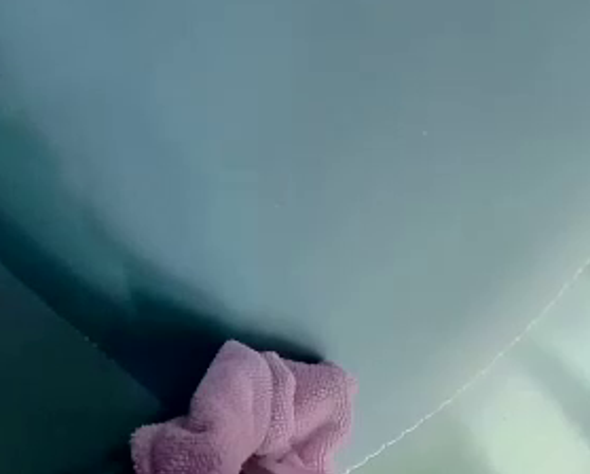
pixel [415, 261] depth (from camera)	5.1 inches
pixel [191, 310] distance from lens	4.3 inches
camera-to-pixel [447, 390] distance	5.7 inches
